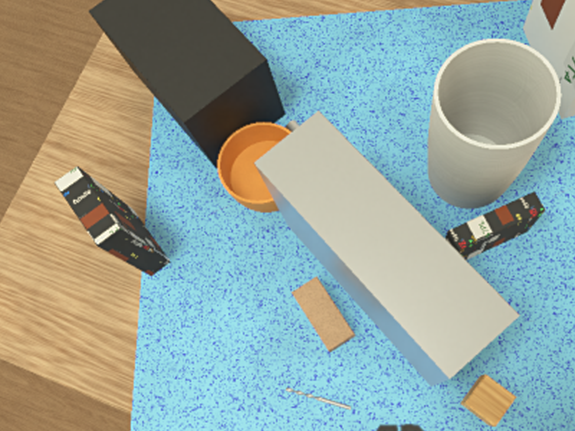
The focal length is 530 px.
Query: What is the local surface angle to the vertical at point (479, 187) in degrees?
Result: 3
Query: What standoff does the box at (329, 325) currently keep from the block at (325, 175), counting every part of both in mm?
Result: 11
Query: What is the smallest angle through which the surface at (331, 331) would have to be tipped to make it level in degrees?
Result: 0
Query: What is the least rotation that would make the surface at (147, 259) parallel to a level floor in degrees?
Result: 90
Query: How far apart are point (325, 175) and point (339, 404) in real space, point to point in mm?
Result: 187
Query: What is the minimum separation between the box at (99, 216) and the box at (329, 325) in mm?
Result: 114
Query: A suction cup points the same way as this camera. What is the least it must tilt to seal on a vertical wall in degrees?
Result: 67
